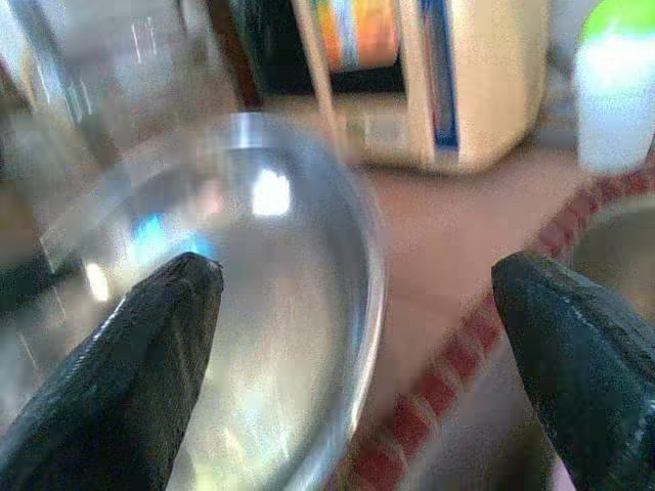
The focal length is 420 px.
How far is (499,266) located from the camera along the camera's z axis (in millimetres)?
96

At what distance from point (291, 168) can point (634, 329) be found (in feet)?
0.455

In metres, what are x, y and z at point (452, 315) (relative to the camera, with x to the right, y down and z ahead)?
(0.058, 0.035, 0.190)

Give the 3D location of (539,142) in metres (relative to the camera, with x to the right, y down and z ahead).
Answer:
(0.162, -0.074, 0.313)

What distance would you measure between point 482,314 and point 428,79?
15.0 centimetres

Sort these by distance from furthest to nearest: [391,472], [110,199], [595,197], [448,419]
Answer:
[595,197]
[110,199]
[448,419]
[391,472]

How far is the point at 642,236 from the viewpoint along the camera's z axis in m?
0.245

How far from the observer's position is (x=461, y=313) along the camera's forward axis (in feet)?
0.627

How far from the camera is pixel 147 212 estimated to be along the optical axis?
0.208 m

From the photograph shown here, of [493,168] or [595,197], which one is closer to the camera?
[595,197]

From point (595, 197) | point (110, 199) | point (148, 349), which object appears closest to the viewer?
point (148, 349)

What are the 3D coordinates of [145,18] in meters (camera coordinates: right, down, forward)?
(-0.128, -0.156, 0.289)

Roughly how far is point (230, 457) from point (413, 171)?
0.808ft

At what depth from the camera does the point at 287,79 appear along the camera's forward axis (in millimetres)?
343

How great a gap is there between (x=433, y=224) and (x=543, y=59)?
0.170m

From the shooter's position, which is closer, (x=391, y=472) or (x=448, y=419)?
(x=391, y=472)

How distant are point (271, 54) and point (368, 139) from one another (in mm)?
117

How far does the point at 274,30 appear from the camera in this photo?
32.8 centimetres

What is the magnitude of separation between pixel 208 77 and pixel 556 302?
0.984ft

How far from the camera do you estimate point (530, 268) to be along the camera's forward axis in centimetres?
8.4

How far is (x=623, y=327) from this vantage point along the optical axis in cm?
6.3

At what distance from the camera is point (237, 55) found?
14.53 inches

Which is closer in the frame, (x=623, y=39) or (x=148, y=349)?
(x=148, y=349)
